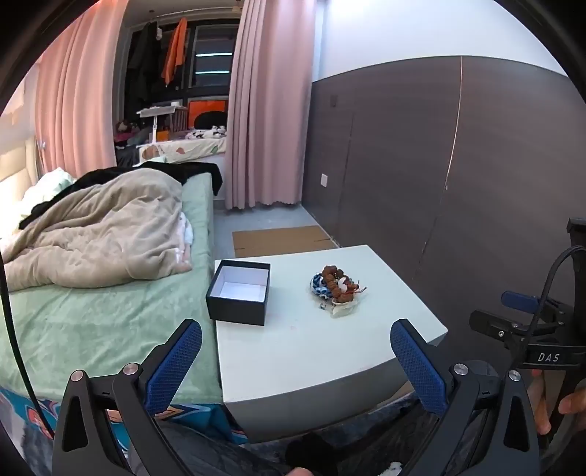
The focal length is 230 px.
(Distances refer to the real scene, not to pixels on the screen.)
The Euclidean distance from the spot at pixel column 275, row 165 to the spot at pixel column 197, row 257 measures 57 inches.
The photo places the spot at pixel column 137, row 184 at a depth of 25 inches.
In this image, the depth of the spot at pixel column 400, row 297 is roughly 18 inches.
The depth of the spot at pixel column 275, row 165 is 70 inches.
